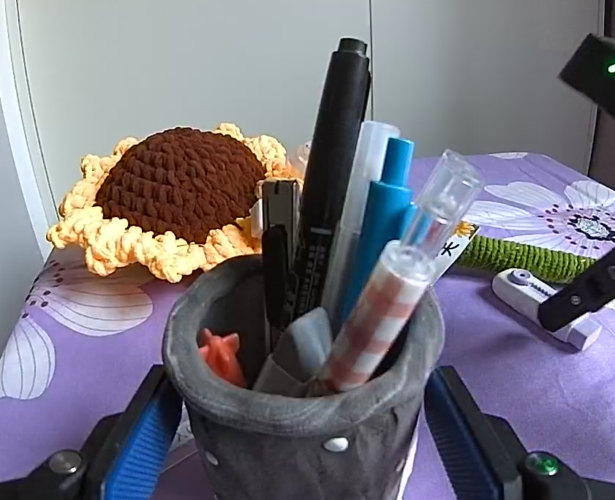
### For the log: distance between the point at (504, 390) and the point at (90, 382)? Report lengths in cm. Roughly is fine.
~22 cm.

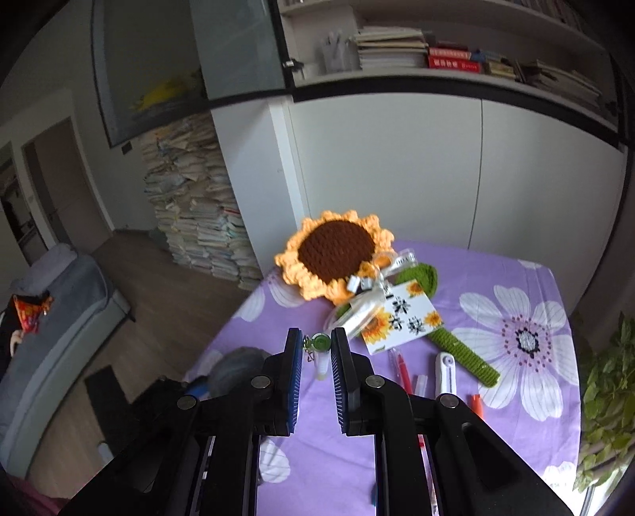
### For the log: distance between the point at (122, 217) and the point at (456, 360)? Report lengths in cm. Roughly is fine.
~342 cm.

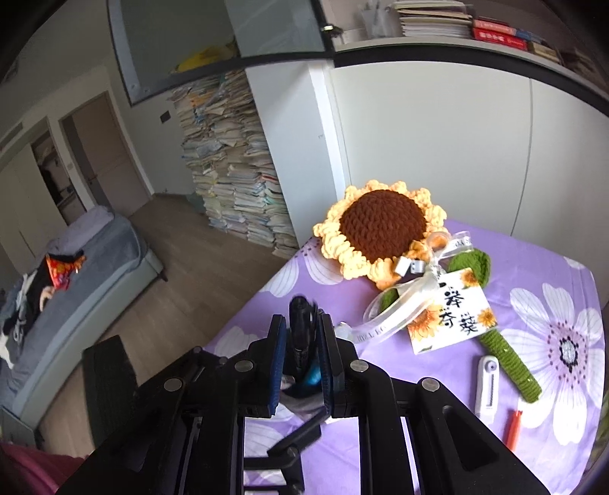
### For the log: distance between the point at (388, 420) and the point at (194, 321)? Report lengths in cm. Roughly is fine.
~115 cm.

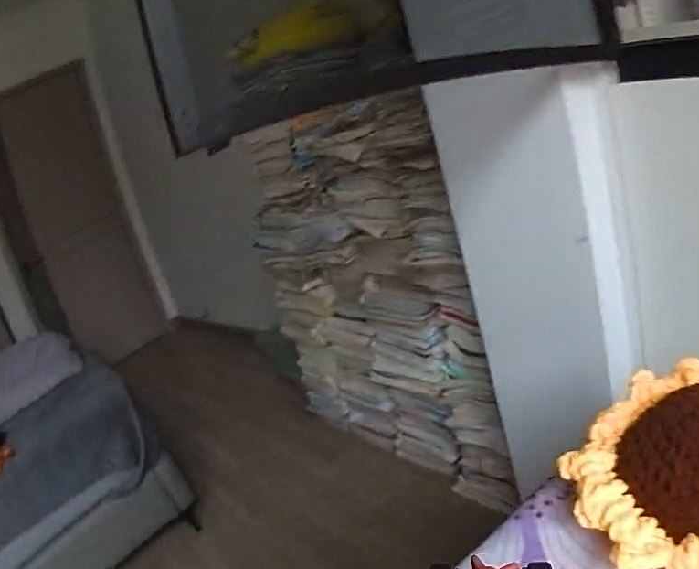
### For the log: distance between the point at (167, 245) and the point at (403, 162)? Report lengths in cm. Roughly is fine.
~277 cm.

